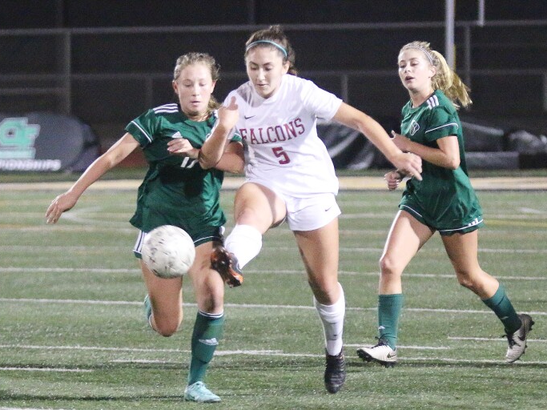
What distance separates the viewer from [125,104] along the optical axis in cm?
7131

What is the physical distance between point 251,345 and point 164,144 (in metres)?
3.59

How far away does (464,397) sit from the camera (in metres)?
13.3

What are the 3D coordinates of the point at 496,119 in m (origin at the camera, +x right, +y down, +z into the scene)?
(5.01, -1.92, 57.22)

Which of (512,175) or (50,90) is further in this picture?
(50,90)

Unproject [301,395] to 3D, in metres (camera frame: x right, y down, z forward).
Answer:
(0.15, 1.02, 13.51)

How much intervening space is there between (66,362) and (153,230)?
113 inches

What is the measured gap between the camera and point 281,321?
1913 cm

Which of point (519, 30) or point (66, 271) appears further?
point (519, 30)

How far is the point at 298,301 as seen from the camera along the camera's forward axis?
2128 centimetres

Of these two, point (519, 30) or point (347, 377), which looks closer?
point (347, 377)

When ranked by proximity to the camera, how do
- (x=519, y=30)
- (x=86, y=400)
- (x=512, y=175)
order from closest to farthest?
1. (x=86, y=400)
2. (x=512, y=175)
3. (x=519, y=30)

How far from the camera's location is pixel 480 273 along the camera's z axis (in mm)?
15719

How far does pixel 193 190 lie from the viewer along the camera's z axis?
13.7 m

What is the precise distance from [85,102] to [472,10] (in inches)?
444

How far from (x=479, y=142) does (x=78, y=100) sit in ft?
59.3

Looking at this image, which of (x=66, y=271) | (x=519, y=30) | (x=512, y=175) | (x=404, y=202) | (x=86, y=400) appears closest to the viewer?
(x=86, y=400)

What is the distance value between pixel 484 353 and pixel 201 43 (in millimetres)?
55389

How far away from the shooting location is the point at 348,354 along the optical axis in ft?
53.9

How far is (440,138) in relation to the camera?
1509 centimetres

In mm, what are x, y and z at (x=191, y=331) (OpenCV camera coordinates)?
(-597, 918, 18375)

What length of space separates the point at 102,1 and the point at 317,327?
190ft

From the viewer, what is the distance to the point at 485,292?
15.8m
